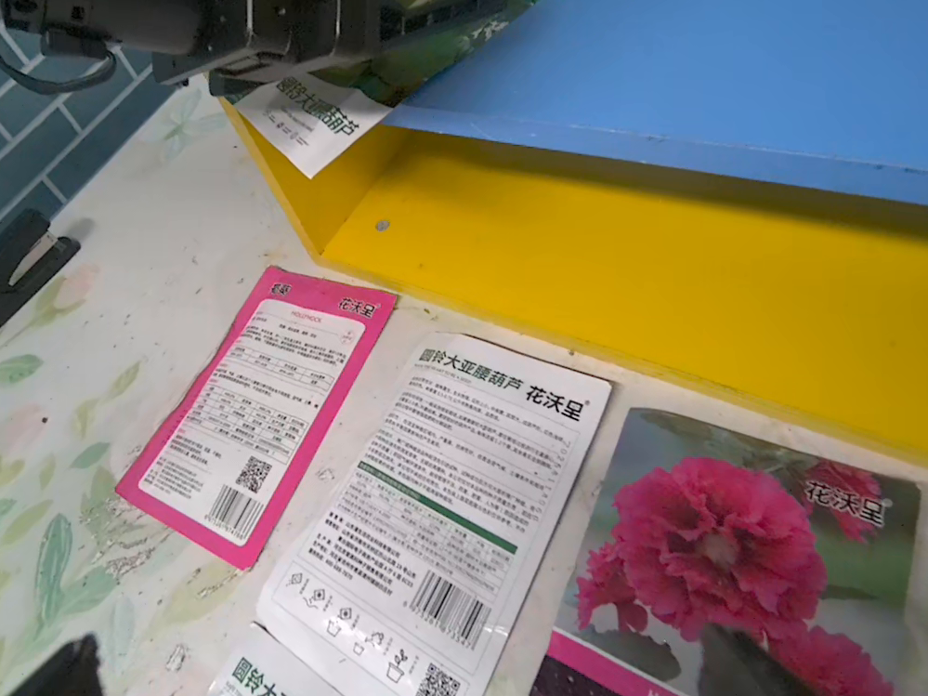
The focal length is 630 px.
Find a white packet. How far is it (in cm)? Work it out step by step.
Position in the image: (391, 596)
Edges: (337, 494), (531, 577)
Size in the image = √((531 − 337)² + (577 − 494)²) = 211 px
True size ≈ 10.3 cm
Depth = focal length × true size ÷ size in the image = 630 × 10.3 ÷ 211 = 30.8 cm
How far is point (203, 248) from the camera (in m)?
0.502
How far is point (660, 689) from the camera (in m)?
0.237
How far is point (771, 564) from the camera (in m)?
0.249
